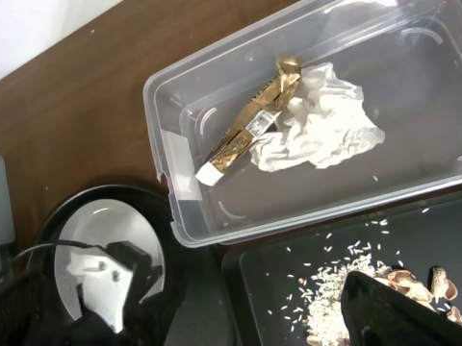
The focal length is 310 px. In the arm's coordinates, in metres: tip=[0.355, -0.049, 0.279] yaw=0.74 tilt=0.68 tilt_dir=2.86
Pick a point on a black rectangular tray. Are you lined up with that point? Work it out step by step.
Black rectangular tray: pixel (448, 236)
Where the gripper would land if lowered vertically: (290, 236)
Error right in the image: about 0.146 m
Error up in the image: about 0.004 m
Image right, in the arm's axes = (cos(yaw), sin(yaw)) = (cos(0.74), sin(0.74)) = (0.738, 0.674)
Image up, in the arm's axes = (-sin(yaw), cos(yaw)) = (-0.674, 0.738)
Move = error right * image right + error up * image up = 0.146 * (0.738, 0.674) + 0.004 * (-0.674, 0.738) = (0.105, 0.101) m
New position = tip + move = (0.355, -0.049) + (0.105, 0.101) = (0.460, 0.052) m
Length of the move = sqrt(0.105^2 + 0.101^2) = 0.146 m
Lined up (within 0.02 m)? 0.146 >= 0.02, so no
